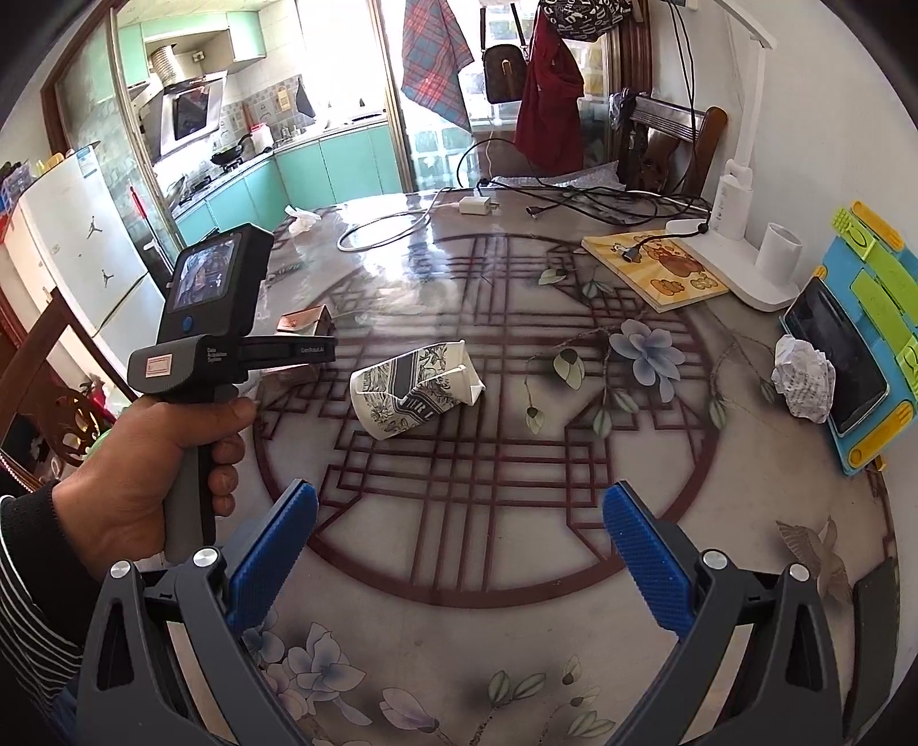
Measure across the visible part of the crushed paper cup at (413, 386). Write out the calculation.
True span ≈ 5.1 cm
Edge pixels: (400, 355), (428, 421)
Span in pixels = √((428 − 400)² + (421 − 355)²) = 72 px
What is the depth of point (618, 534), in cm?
10.0
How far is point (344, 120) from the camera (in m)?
2.18
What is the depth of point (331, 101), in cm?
210.1
